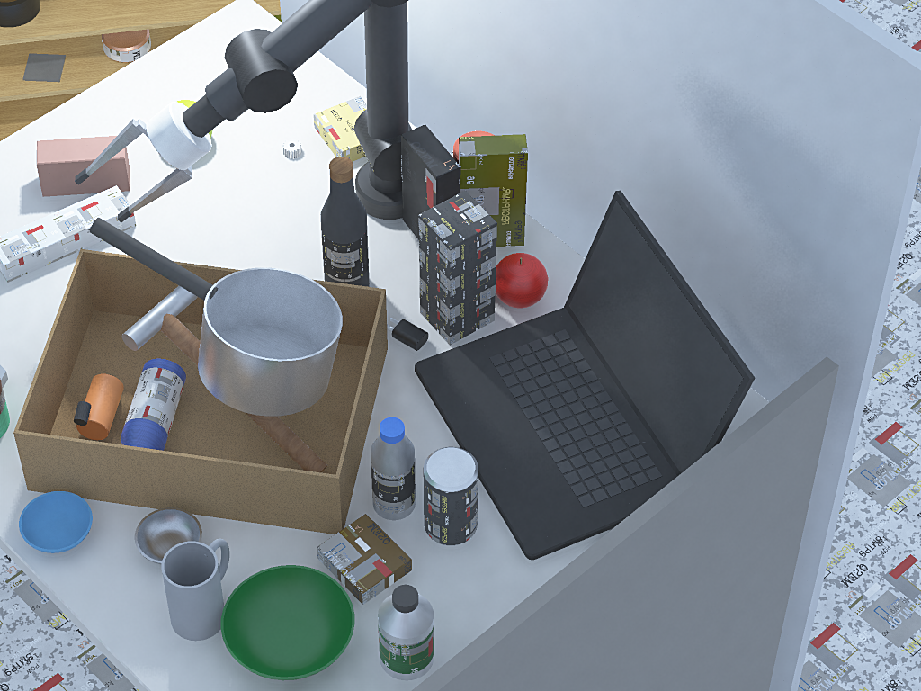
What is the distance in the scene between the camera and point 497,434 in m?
2.880

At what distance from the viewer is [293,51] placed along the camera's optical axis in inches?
111.32

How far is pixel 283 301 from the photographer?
2.863 meters

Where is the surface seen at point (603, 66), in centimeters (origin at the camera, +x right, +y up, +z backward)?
(18.5, 36.0, -292.9)

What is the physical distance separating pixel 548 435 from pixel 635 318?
7.26 inches

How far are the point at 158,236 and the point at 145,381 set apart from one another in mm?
300

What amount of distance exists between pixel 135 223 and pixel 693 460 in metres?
0.851

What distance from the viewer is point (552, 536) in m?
2.781

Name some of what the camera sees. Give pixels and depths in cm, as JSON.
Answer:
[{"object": "charger", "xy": [408, 334], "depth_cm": 297.2}, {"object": "laptop", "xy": [592, 393], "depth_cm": 292.1}]

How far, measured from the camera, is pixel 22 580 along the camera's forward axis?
12.065 ft

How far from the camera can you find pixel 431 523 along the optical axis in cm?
276.1

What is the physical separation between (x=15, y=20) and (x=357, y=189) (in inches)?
41.47

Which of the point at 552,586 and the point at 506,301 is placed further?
the point at 506,301

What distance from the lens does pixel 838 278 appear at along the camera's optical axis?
9.173 feet

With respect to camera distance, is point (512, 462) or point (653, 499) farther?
point (512, 462)

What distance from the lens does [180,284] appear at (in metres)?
2.789

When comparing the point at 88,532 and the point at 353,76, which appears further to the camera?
the point at 353,76

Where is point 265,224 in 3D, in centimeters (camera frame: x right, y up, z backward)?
(-26.7, 16.6, -311.9)
